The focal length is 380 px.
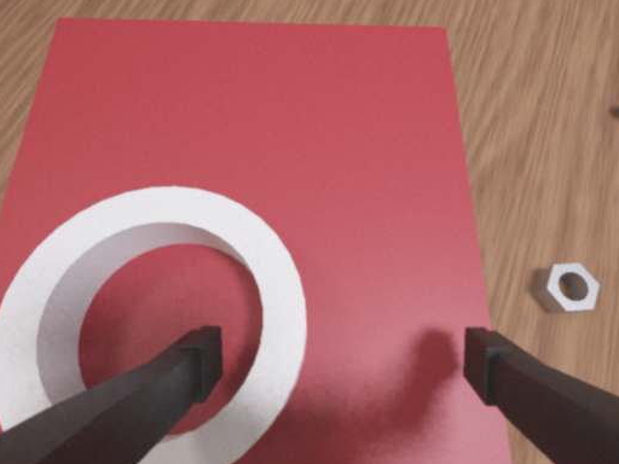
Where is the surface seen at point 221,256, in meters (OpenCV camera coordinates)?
(-0.038, 0.011, 0.165)

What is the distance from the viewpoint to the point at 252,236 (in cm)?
14.3

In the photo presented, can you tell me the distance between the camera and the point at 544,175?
0.592 feet

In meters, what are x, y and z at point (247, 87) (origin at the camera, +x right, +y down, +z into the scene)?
(-0.032, -0.074, 0.199)

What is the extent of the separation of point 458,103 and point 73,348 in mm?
208

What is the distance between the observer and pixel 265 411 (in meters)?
0.120

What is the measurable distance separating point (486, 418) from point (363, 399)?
48 mm

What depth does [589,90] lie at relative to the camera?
20.0cm

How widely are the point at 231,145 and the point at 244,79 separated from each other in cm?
4.0

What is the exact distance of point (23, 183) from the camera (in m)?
0.178

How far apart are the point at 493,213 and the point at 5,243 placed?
0.216 m

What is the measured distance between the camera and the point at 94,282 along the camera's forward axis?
0.510 feet

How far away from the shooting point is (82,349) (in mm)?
151

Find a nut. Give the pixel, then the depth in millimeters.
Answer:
[576, 283], 156 millimeters

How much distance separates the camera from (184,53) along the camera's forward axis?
20.7cm
